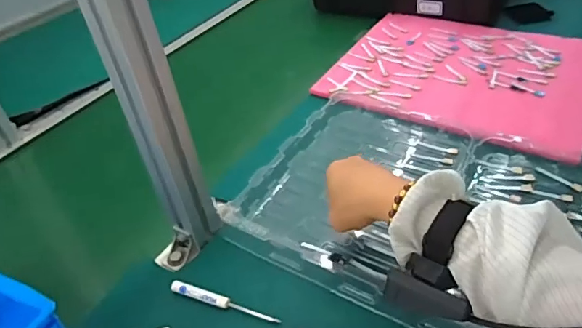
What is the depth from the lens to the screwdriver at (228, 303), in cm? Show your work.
Edges: (170, 285), (280, 323)
Real size across the view ≈ 12.3 cm
Size in the image = √((280 − 170)² + (323 − 285)²) = 116 px
Focal length ≈ 470 px
Distance = focal length × real size / size in the image = 470 × 12.3 / 116 = 49.8 cm
